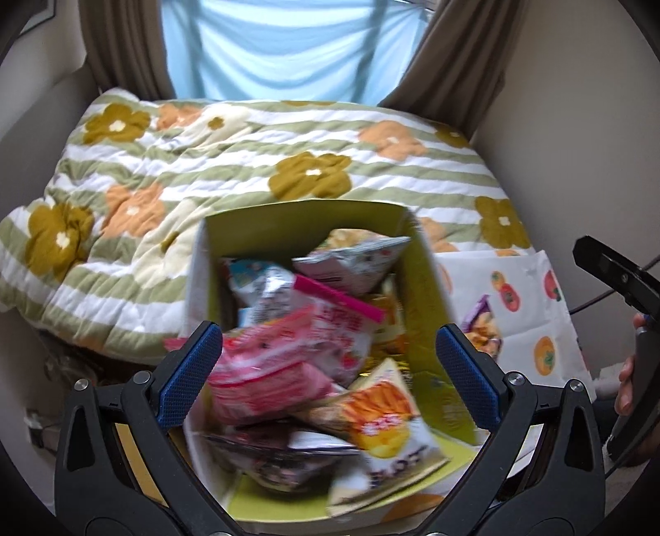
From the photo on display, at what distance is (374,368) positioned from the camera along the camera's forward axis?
24.7 centimetres

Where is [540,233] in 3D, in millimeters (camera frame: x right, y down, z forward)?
(903, -88, 798)

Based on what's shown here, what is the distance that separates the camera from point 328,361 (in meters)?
0.230

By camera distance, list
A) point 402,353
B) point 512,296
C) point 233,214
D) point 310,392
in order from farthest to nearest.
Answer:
point 512,296 > point 402,353 > point 233,214 > point 310,392

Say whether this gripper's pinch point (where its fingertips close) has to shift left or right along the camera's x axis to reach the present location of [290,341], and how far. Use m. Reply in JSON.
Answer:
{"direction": "left", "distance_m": 0.027}

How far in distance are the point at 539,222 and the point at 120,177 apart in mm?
1607

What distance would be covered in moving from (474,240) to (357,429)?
0.771 m

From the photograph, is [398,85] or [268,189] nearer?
[268,189]

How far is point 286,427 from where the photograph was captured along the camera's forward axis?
0.176m

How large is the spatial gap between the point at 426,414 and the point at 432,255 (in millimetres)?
196

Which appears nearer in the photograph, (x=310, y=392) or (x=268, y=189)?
(x=310, y=392)

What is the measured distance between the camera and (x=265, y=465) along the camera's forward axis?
138mm

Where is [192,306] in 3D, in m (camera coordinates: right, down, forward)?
(-0.126, 0.049, 0.204)

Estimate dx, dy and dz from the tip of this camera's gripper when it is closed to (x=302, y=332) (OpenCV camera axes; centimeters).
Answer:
(-1.9, 2.0, 3.9)

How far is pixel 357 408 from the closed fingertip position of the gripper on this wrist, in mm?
107

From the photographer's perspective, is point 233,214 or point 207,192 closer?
point 233,214

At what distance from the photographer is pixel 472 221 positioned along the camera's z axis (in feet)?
2.607

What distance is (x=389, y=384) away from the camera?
21.2cm

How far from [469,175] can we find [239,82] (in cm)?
118.9

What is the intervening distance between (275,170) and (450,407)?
770 millimetres

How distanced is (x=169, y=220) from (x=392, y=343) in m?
0.636

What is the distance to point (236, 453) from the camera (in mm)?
138

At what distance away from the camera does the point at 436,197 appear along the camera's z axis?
832mm

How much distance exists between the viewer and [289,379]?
158 millimetres

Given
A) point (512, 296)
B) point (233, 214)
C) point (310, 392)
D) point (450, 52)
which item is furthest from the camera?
point (450, 52)

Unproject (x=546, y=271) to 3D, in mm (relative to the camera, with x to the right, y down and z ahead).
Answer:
(526, 42, 445)

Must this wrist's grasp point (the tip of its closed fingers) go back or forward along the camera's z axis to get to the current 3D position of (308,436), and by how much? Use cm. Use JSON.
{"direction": "forward", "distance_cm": 3.3}
